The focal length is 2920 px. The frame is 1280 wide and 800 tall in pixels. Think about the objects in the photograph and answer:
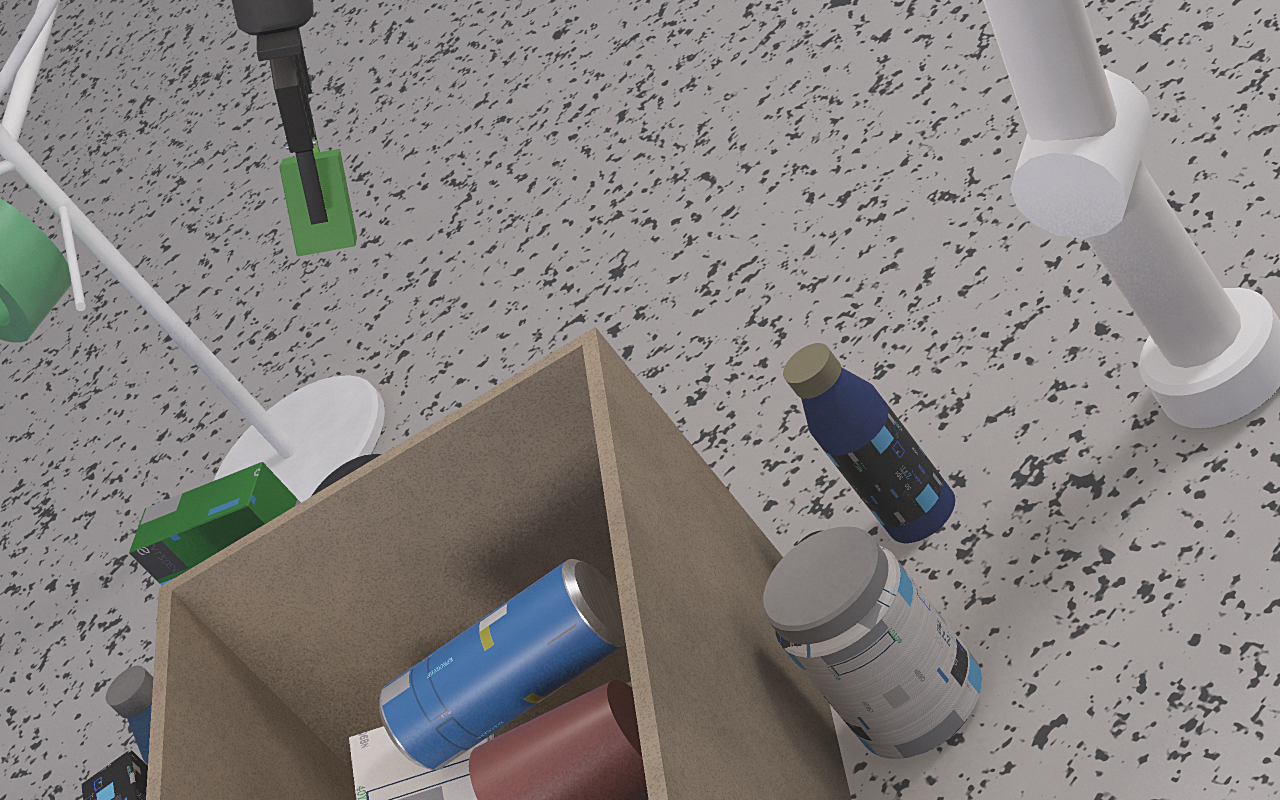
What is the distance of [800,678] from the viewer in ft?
5.224

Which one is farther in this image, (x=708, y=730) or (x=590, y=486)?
(x=590, y=486)

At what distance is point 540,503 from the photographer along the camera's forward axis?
164.9cm

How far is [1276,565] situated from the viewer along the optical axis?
149.6cm

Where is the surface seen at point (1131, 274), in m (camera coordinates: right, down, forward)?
(0.261, -0.067, 1.547)

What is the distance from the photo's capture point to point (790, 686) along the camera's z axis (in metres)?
1.565

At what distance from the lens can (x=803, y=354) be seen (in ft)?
5.341

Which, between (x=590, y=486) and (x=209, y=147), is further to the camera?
(x=209, y=147)

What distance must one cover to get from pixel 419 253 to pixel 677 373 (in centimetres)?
39.0

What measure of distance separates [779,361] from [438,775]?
0.444 m

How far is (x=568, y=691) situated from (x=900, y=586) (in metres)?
0.298

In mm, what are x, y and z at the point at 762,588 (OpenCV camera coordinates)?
(68, 105, 1621)

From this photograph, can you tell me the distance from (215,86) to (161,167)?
0.108 metres

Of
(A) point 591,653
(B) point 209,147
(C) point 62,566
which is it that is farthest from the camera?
(B) point 209,147

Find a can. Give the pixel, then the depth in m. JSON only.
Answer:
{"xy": [503, 665], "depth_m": 1.503}

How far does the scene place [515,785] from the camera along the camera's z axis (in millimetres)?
1430

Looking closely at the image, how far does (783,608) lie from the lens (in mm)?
1510

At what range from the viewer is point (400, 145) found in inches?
94.87

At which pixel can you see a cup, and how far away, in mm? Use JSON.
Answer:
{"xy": [567, 753], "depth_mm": 1425}
